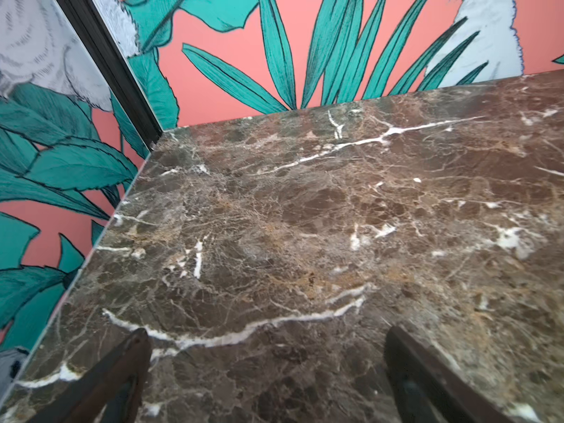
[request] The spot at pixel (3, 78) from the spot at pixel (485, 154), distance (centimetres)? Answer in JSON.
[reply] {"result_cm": 50.0}
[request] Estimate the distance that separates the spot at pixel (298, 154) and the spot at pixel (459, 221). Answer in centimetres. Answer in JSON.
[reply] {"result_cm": 17.5}
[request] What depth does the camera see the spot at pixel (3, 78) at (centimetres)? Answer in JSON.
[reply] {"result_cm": 22.0}
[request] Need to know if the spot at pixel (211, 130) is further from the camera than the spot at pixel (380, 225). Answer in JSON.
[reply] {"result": true}
